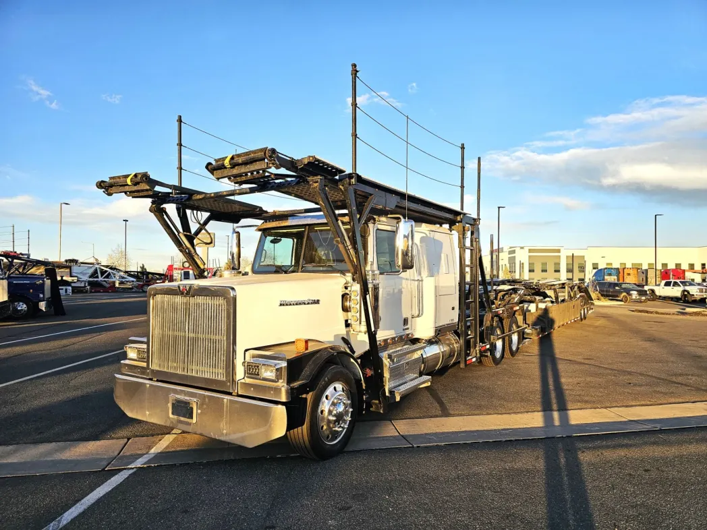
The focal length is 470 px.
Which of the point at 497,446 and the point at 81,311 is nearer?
the point at 497,446

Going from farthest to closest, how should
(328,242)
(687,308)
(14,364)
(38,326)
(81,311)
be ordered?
(687,308) > (81,311) > (38,326) > (14,364) > (328,242)

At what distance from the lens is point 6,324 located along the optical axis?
15555mm

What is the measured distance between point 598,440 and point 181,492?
4.17 metres

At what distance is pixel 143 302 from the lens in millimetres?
25625

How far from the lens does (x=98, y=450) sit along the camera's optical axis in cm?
470

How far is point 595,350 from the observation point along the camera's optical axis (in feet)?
36.4

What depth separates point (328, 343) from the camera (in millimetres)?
4945

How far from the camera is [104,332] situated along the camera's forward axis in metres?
13.4

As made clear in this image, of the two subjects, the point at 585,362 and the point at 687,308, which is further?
the point at 687,308

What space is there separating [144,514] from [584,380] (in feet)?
23.1

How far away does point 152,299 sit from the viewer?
4.64m

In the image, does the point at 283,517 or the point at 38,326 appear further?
the point at 38,326

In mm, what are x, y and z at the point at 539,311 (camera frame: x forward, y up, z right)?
(11992, -1188, 4709)

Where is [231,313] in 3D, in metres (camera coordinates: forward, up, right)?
(4.09, -0.42, -1.06)

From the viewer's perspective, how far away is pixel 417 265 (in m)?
6.31

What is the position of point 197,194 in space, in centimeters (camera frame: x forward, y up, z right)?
(575, 86, -190)

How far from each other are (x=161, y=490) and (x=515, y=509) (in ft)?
9.05

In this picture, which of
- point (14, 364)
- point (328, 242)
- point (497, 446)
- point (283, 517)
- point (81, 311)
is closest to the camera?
point (283, 517)

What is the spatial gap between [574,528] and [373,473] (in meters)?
1.62

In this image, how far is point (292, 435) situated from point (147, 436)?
1.94 meters

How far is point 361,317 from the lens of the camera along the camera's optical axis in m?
5.16

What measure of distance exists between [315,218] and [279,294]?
65.7 inches
